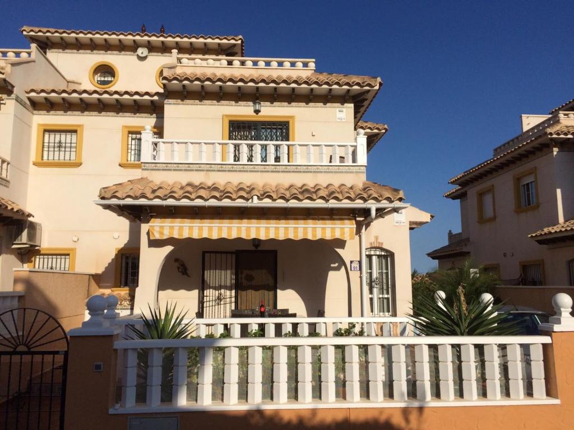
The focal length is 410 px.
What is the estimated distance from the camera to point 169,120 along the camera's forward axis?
52.1ft

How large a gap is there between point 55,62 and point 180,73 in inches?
389

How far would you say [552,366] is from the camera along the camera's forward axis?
6.45 metres

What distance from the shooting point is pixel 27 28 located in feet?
66.3

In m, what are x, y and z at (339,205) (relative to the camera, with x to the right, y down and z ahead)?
(1.54, -0.27, 11.83)

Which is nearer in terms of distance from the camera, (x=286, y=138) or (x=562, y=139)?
(x=286, y=138)

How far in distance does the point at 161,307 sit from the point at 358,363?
9052 millimetres

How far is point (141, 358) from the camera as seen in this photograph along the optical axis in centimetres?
646

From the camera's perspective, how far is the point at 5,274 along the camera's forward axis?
51.1 ft

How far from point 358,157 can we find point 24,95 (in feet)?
45.6

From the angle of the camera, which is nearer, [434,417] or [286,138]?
[434,417]

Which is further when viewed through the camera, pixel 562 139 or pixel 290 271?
pixel 562 139

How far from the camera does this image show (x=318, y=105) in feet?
54.1

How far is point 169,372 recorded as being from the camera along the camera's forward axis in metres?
6.42

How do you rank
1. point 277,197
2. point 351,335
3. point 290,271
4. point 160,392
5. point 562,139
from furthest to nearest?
point 562,139, point 290,271, point 277,197, point 351,335, point 160,392

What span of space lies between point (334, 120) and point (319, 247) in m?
5.31

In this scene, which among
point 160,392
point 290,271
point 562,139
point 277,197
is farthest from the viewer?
point 562,139

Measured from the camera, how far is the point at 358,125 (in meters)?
19.4

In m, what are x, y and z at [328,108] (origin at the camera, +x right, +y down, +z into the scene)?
(1.67, -4.34, 16.52)

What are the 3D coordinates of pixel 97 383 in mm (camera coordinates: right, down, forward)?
(-2739, 2431, 5867)

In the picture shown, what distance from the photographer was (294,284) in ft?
48.8

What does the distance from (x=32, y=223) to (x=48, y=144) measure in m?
3.67

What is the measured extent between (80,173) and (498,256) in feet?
83.6
